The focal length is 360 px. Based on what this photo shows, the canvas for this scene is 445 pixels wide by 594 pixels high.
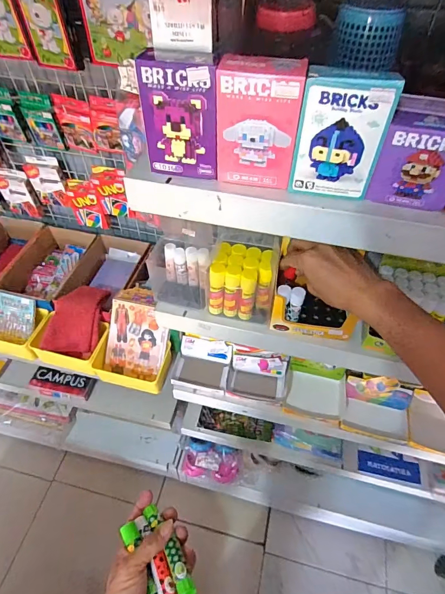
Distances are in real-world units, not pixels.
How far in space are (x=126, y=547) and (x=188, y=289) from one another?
364 mm

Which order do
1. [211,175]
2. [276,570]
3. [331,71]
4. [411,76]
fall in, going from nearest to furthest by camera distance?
1. [331,71]
2. [211,175]
3. [411,76]
4. [276,570]

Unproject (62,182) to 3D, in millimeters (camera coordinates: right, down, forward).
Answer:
(-409, -291, 924)

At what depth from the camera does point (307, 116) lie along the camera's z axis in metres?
0.334

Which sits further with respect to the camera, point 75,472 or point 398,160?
point 75,472

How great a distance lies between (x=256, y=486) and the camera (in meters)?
1.188

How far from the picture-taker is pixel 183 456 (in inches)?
47.50

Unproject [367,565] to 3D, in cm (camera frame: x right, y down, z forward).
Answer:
(48.2, 89.0, 120.0)

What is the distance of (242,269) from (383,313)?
20.7 cm

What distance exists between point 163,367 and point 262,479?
62.1 centimetres

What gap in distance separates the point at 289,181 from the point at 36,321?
28.84 inches

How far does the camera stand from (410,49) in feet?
1.738

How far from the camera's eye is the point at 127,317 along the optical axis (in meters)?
0.817

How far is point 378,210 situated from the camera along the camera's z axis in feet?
1.244

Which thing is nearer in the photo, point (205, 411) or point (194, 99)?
point (194, 99)

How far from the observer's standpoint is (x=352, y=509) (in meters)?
1.157

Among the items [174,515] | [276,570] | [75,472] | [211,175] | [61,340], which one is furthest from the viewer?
[75,472]

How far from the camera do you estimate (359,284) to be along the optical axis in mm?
429

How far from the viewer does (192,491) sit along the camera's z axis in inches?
52.32

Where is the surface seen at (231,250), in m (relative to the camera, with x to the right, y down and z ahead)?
(0.014, -0.072, 0.559)

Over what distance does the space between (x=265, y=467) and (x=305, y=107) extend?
3.542ft

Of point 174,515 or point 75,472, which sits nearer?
point 174,515

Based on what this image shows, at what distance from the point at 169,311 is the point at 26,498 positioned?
1.178m
